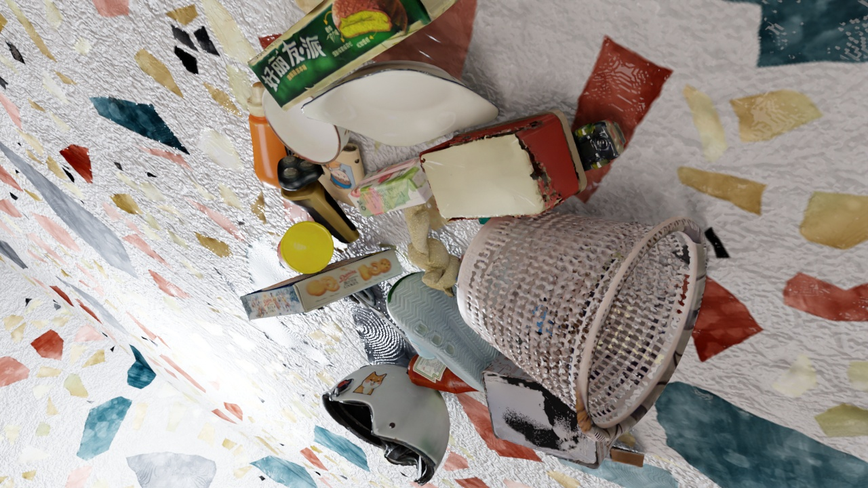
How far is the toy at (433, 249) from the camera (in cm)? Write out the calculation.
Opposite edges: (411, 206), (451, 296)
Physical size ≈ 13.0 cm
Size in the image = sqrt((451 - 411)^2 + (296 - 206)^2) = 98 px
Focal length ≈ 620 px
Distance = focal length * physical size / size in the image = 620 * 13.0 / 98 = 82.2 cm
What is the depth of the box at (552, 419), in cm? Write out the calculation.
Opposite edges: (491, 361), (640, 466)
Physical size ≈ 27.3 cm
Size in the image = sqrt((640 - 491)^2 + (466 - 361)^2) = 182 px
Distance = focal length * physical size / size in the image = 620 * 27.3 / 182 = 93.0 cm
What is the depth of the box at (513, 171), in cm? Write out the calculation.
Opposite edges: (431, 190), (578, 153)
Physical size ≈ 15.2 cm
Size in the image = sqrt((578 - 431)^2 + (190 - 153)^2) = 152 px
Distance = focal length * physical size / size in the image = 620 * 15.2 / 152 = 62.0 cm
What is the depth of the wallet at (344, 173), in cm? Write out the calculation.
Opposite edges: (355, 143), (333, 198)
Physical size ≈ 8.0 cm
Size in the image = sqrt((355 - 333)^2 + (198 - 143)^2) = 59 px
Distance = focal length * physical size / size in the image = 620 * 8.0 / 59 = 84.1 cm
